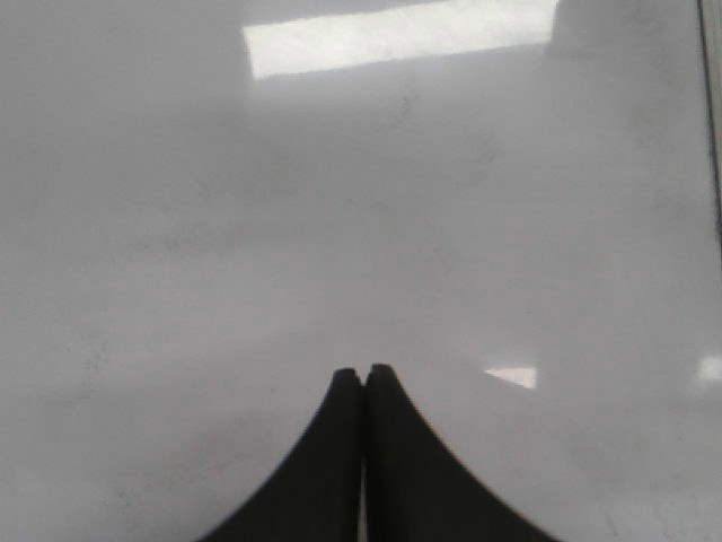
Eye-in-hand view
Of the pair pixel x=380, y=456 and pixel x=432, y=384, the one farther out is pixel x=432, y=384.
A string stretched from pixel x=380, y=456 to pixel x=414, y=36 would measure 12 centimeters.
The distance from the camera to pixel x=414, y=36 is 16 centimeters.
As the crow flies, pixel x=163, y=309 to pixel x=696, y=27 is 17 centimeters.
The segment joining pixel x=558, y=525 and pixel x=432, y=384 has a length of 5 centimeters.
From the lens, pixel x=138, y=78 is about 16 centimeters away.
